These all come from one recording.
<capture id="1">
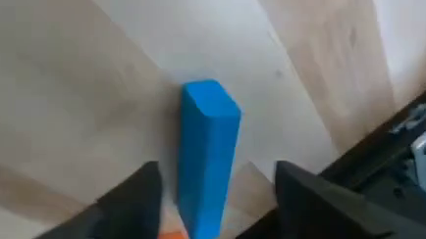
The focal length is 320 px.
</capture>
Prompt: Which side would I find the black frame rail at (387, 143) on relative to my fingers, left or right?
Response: Right

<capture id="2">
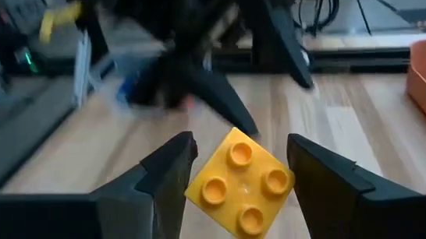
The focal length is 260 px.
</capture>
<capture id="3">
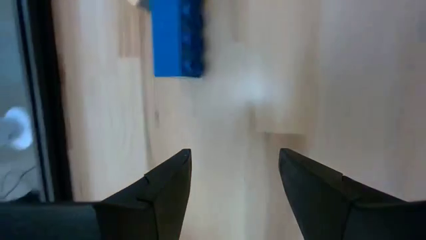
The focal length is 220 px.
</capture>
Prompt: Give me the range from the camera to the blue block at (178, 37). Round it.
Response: 5 inches

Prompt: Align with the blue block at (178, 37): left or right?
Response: Left

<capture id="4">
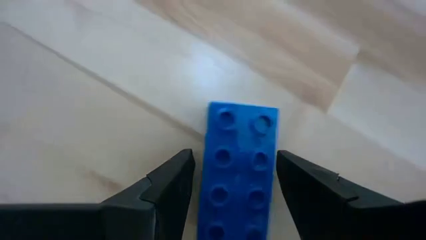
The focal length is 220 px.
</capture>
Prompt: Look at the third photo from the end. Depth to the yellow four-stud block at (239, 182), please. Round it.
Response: 4 inches

